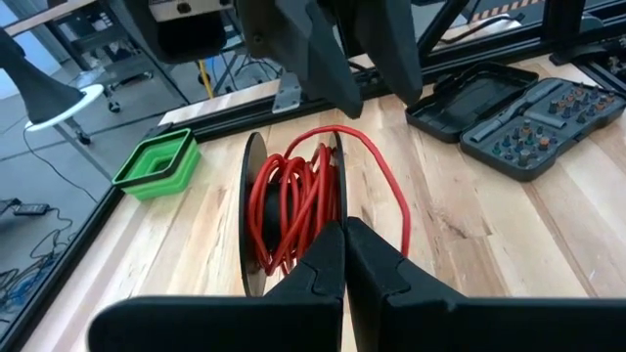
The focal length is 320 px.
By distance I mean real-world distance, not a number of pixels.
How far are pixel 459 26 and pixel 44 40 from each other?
14.610ft

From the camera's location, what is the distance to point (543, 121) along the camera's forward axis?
0.34 m

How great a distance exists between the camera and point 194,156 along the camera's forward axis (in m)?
0.55

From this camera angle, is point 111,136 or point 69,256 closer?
point 69,256

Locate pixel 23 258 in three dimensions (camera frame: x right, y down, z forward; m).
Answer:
(-1.724, 0.470, 1.855)

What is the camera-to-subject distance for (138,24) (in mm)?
143

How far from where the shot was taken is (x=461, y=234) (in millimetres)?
303

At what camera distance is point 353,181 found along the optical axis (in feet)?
1.33

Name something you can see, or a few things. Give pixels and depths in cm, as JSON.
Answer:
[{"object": "reel", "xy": [292, 211], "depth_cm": 11.8}]

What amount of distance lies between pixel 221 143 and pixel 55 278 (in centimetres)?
31.7

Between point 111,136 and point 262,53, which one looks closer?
point 262,53

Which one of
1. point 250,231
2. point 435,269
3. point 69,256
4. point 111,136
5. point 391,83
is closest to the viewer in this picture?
point 250,231

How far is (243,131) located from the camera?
0.59 m

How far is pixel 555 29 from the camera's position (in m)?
0.45

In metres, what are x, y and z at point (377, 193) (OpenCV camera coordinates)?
(0.073, 0.017, 0.377)

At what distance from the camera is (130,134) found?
266.3cm

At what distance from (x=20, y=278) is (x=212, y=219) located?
2.03m

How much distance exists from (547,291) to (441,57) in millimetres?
404
